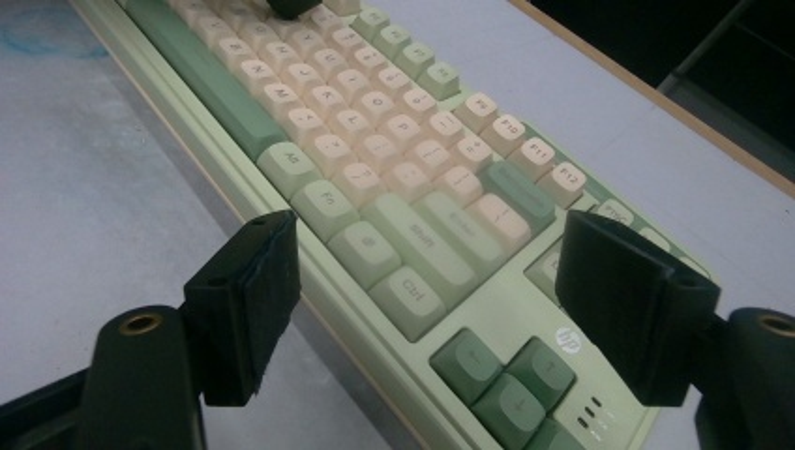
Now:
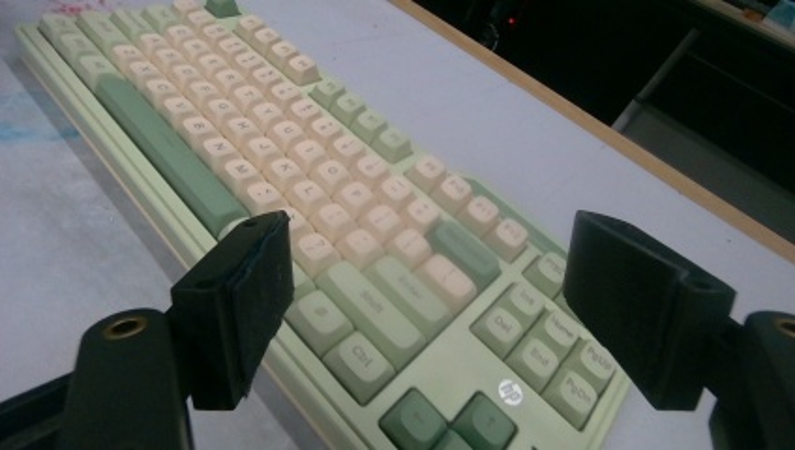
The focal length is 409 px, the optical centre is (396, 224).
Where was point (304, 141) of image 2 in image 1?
[347, 70]
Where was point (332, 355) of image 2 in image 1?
[381, 287]
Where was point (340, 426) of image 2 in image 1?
[388, 361]
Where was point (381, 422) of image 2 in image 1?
[432, 360]
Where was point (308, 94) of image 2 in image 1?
[349, 25]
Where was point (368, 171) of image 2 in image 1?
[415, 105]
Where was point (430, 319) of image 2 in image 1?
[483, 258]
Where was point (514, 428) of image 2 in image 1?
[573, 375]
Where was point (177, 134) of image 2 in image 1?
[213, 54]
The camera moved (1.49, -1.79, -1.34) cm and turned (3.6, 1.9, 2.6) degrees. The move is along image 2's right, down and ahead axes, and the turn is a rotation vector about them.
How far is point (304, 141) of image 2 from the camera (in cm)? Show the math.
Same point in image 1: (347, 70)
Lens distortion: small
Without the rotation = (347, 70) rotated by (-3.6, -1.9, -2.6) degrees = (328, 101)
Shift in y = 101 - 141 = -40 px
Pixels from centre = 101 - 224 = -123 px
Depth = (focal length × move down - pixels from centre × move ahead) / shift = (409 × (-1.79) - (-123) × (-1.34)) / (-40) = (-732.11 - 164.82) / (-40) = -896.93 / (-40) = 22.4 cm
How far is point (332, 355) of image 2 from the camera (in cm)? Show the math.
Same point in image 1: (381, 287)
Lens distortion: small
Without the rotation = (381, 287) rotated by (-3.6, -1.9, -2.6) degrees = (371, 315)
Shift in y = 315 - 355 = -40 px
Pixels from centre = 315 - 224 = 91 px
Depth = (focal length × move down - pixels from centre × move ahead) / shift = (409 × (-1.79) - 91 × (-1.34)) / (-40) = (-732.11 - (-121.94)) / (-40) = -610.17 / (-40) = 15.3 cm
